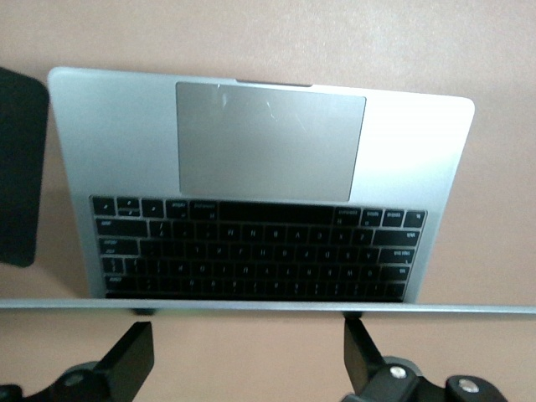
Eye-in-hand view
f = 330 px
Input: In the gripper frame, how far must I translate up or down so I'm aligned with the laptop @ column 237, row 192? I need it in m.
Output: 0.064 meters up.
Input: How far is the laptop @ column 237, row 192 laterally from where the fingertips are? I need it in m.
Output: 0.016 meters to the left.
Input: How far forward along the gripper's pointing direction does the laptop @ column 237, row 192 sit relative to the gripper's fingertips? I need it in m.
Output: Roughly 0.098 meters.
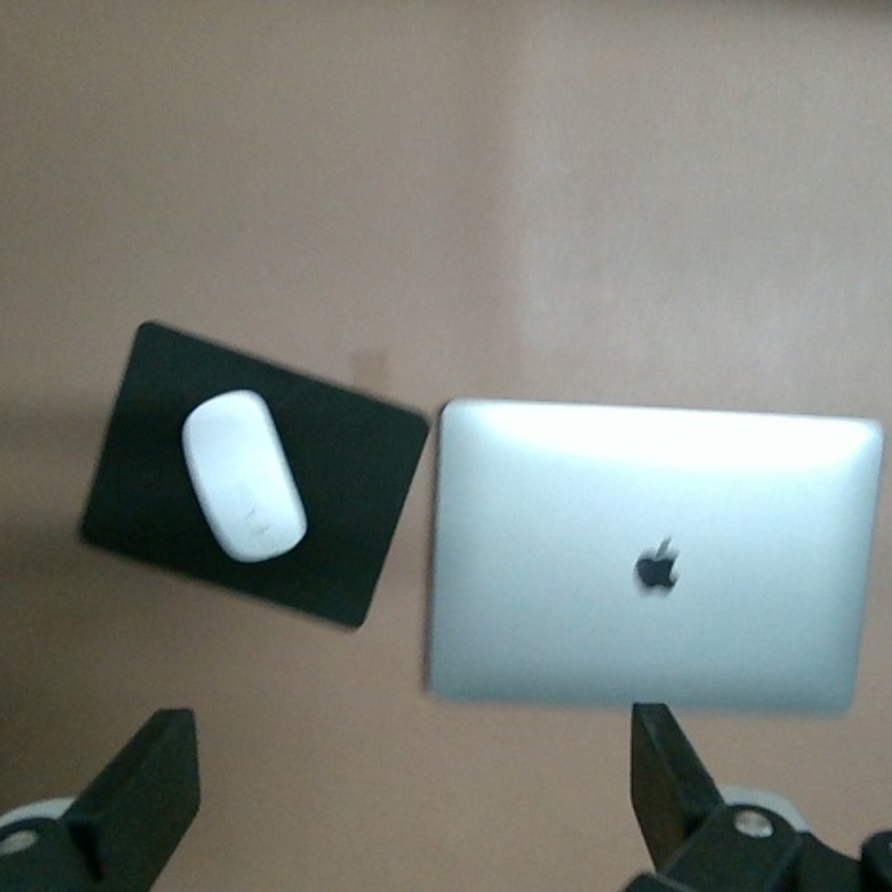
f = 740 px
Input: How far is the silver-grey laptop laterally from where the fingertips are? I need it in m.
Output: 0.127 meters to the right.
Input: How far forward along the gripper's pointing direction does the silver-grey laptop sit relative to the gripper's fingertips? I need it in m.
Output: Roughly 0.341 meters.
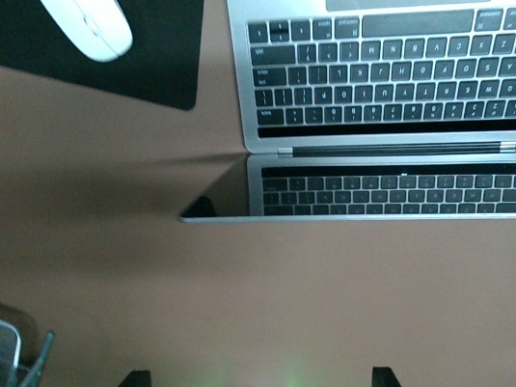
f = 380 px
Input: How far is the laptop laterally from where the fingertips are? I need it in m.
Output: 0.128 meters to the right.
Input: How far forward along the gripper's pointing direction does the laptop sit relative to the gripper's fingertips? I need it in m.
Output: Roughly 0.203 meters.
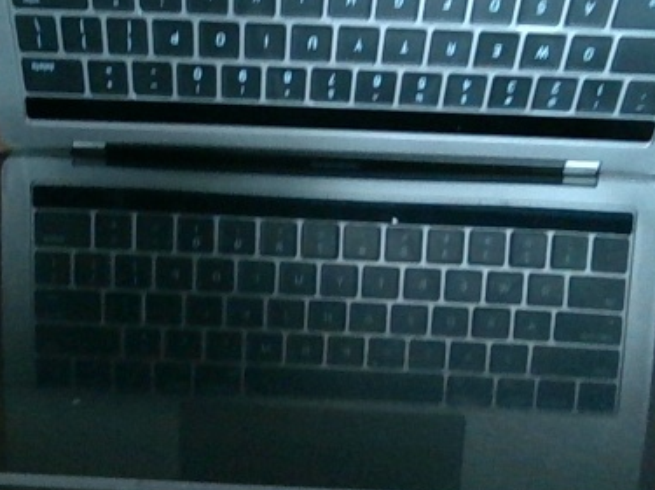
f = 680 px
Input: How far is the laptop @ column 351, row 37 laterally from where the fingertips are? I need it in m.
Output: 0.055 meters to the right.
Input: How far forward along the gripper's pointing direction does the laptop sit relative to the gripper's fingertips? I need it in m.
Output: Roughly 0.120 meters.
